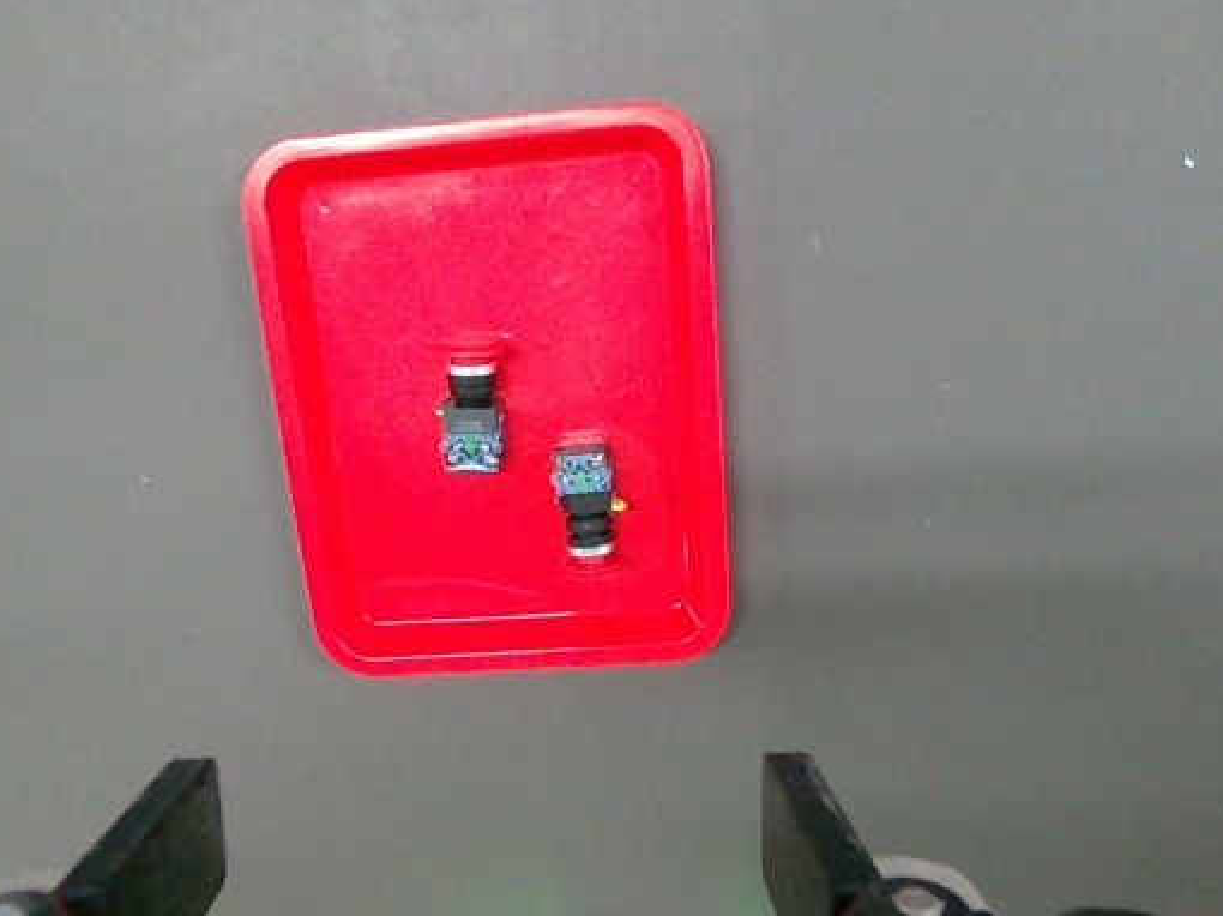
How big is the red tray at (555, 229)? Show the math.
Physical span ≈ 33.4 cm
Opposite edges: (472, 120), (506, 668)
Span in the image = √((506 - 472)² + (668 - 120)²) = 549 px
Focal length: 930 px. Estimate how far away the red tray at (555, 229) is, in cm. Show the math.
Distance = focal length · physical span / span in the image = 930 · 33.4 / 549 = 56.6 cm
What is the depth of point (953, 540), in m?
0.58
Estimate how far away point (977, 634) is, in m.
0.59
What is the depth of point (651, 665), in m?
0.62
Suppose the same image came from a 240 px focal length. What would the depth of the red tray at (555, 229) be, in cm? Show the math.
Distance = focal length · physical span / span in the image = 240 · 33.4 / 549 = 14.6 cm
